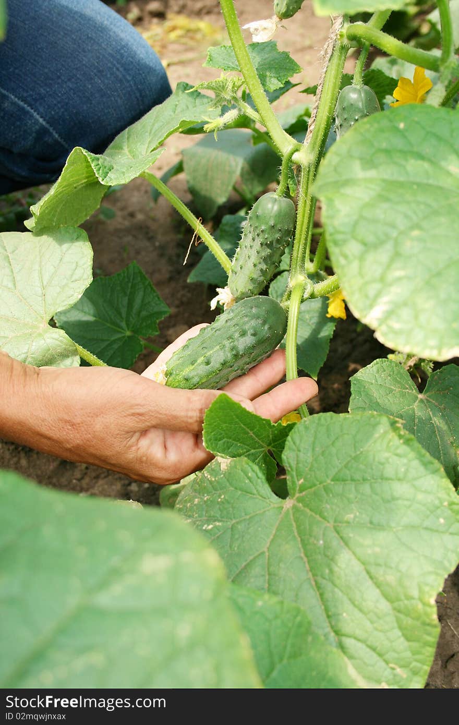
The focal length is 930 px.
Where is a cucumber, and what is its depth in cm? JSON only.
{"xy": [229, 346], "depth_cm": 59.3}
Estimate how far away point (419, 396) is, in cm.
61.2
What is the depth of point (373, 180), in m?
0.459
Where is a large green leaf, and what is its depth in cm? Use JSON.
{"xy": [116, 160], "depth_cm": 63.6}
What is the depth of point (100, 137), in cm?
81.2
